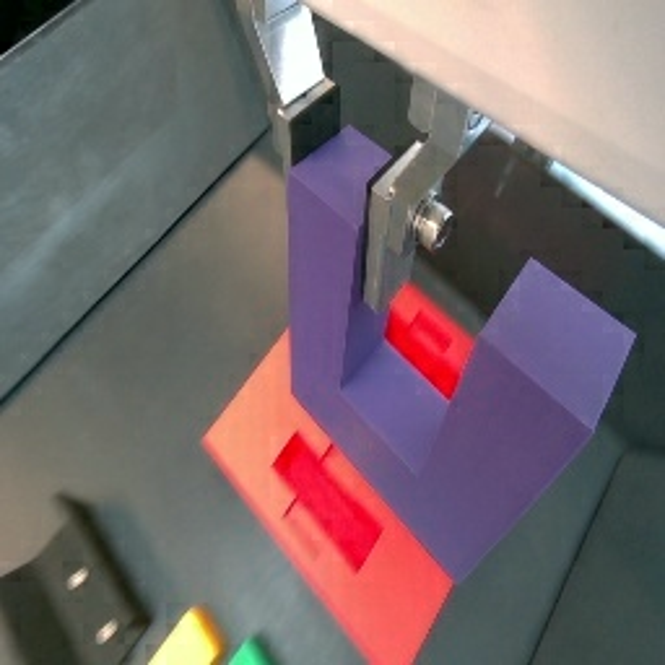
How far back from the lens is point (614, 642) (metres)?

It's about 0.326 metres away.

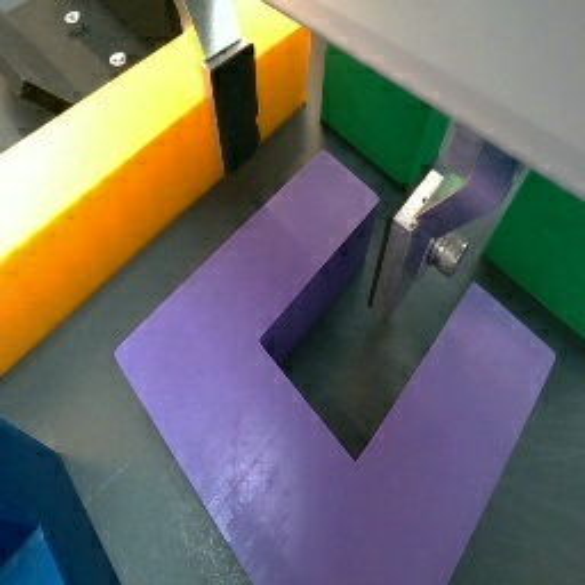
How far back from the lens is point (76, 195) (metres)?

It's about 0.129 metres away.

